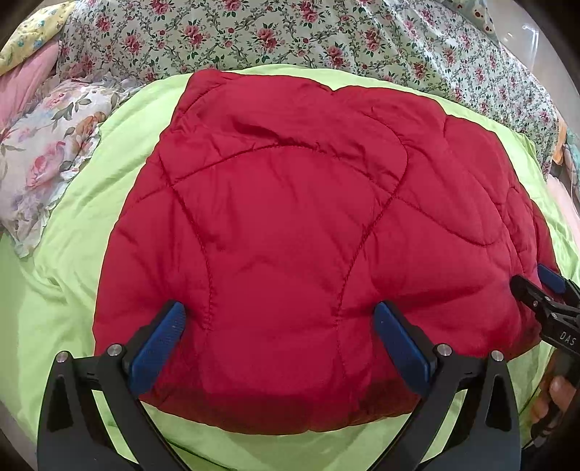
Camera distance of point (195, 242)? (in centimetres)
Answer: 10.7 cm
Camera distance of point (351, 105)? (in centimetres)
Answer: 17.6 cm
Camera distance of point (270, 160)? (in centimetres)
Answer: 12.6 cm
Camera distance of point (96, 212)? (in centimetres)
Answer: 21.5 cm
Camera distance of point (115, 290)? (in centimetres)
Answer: 9.7 cm
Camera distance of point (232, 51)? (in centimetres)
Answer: 32.1 cm
